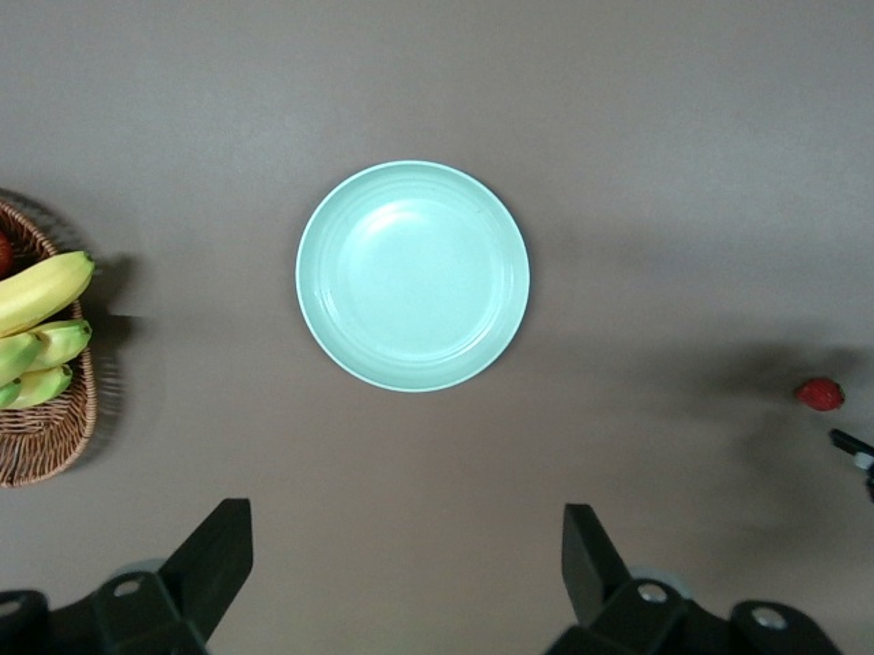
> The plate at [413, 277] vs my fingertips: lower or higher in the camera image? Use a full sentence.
In the camera image, the plate at [413, 277] appears higher than the fingertips.
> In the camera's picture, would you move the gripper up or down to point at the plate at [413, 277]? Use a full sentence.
To face the plate head-on, the arm should shift in its camera frame up.
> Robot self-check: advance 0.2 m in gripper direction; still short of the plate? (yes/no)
yes
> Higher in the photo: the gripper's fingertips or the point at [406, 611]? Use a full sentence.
The gripper's fingertips are higher in the photo.
